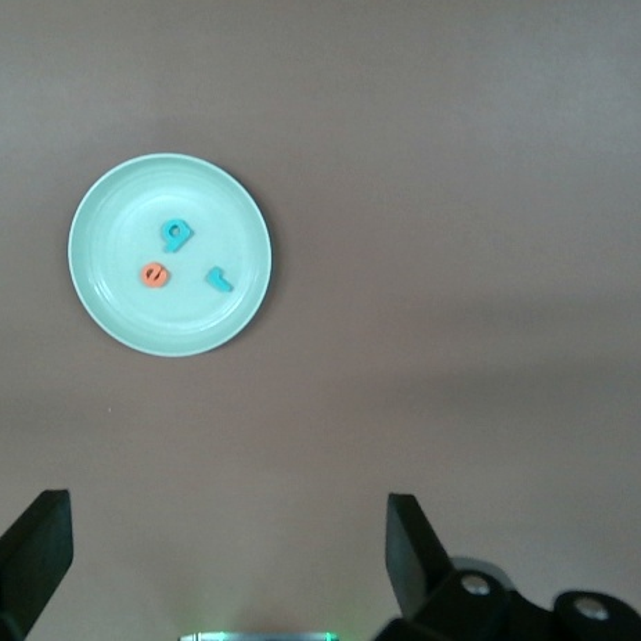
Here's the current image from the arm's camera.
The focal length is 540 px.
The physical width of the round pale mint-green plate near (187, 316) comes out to 20 cm.
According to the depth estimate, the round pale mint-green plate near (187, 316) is 56 cm from the camera.
